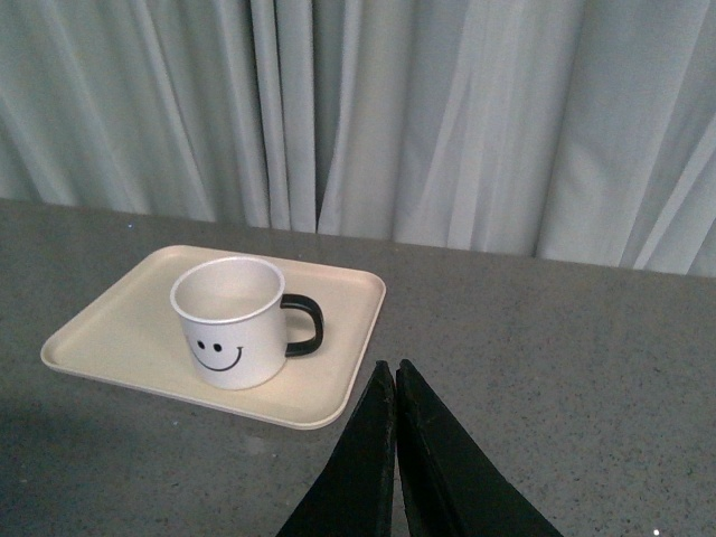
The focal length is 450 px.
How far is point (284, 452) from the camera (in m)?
0.345
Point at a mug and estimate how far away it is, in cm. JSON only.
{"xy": [229, 301], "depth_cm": 43.5}
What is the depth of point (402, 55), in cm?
48.6
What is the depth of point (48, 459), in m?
0.340
